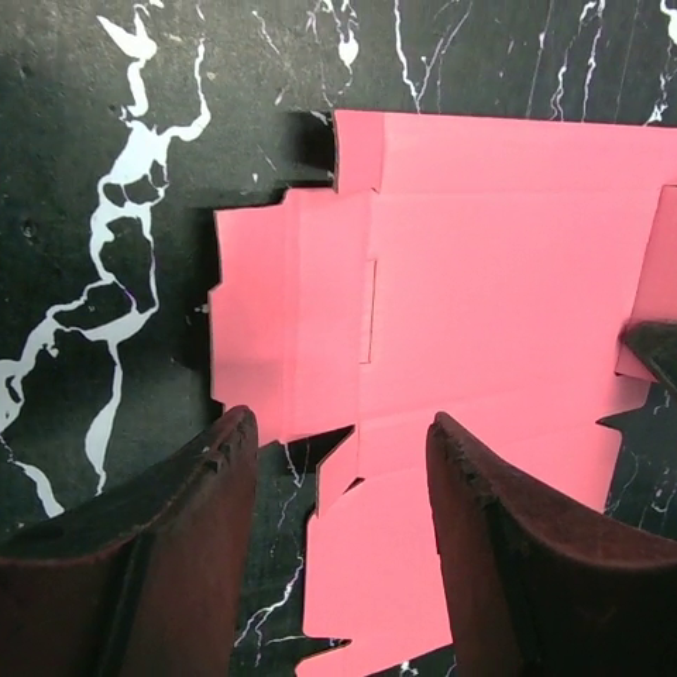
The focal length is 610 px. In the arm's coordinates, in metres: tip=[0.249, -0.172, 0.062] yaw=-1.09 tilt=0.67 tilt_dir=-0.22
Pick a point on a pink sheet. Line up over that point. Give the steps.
Pink sheet: at (436, 288)
Spot straight below the gripper: (279, 359)
Error right in the picture: about 0.059 m
Error up in the picture: about 0.012 m
Picture right, in the arm's axes = (cos(yaw), sin(yaw)) = (cos(-1.09), sin(-1.09)) = (0.462, -0.887)
Picture up, in the arm's axes = (-sin(yaw), cos(yaw)) = (0.887, 0.462)
Move = error right * picture right + error up * picture up = 0.059 * (0.462, -0.887) + 0.012 * (0.887, 0.462) = (0.038, -0.047) m
Target = tip + move = (0.249, -0.172) + (0.038, -0.047) = (0.287, -0.219) m
Distance to move = sqrt(0.038^2 + (-0.047)^2) = 0.060 m
Lined up before moving (within 0.02 m)? 0.060 >= 0.02, so no
